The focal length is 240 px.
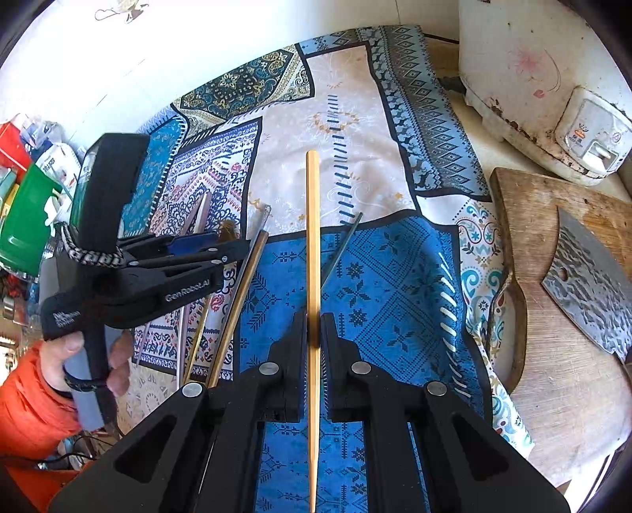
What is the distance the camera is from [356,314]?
0.597ft

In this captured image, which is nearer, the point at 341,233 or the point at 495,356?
the point at 495,356

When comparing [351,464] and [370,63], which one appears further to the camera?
[370,63]

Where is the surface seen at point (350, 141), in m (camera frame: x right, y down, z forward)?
(0.044, -0.127, 0.235)

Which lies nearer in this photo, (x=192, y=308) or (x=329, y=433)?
(x=329, y=433)

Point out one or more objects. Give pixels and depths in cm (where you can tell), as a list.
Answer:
- yellow bamboo chopstick (313, 237): 12.4 cm
- wooden cutting board (553, 355)
- orange sleeve (36, 414)
- cleaver (589, 284)
- white rice cooker (545, 79)
- thin dark chopstick (342, 249): 20.1 cm

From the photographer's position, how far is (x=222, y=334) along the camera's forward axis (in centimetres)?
20.7

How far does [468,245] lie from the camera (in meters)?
0.169

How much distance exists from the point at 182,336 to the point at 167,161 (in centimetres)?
31.1

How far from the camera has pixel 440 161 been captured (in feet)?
0.663

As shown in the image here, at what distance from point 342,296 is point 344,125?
18.4 cm

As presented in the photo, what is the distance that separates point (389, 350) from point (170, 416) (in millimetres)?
153

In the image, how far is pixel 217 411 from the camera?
0.063 meters

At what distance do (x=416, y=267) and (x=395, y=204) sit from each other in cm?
5.5

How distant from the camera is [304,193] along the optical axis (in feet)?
0.766

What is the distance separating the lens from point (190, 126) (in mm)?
370

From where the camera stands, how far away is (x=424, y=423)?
5.8 cm

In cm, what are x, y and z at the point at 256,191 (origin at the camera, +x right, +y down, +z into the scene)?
(-5.5, -7.4, 24.8)
